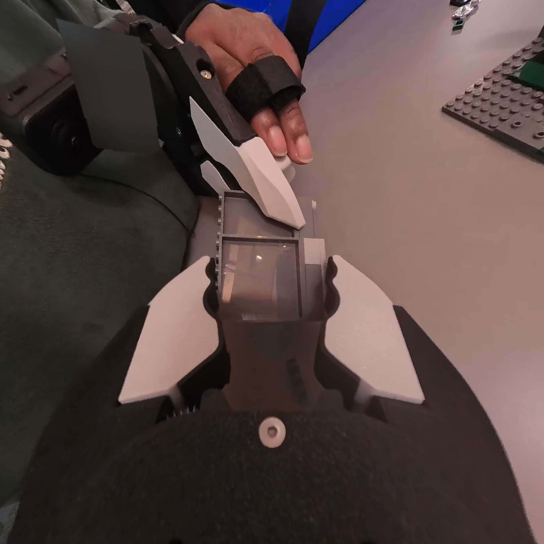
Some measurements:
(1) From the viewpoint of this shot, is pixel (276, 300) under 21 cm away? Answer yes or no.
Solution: Yes
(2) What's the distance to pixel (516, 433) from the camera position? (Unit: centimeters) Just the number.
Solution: 11.9
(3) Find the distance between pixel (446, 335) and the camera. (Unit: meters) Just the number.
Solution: 0.144
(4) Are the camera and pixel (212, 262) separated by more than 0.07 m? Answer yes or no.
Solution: Yes
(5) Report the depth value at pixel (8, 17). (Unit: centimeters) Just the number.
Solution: 14.8
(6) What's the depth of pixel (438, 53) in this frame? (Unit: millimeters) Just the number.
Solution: 217
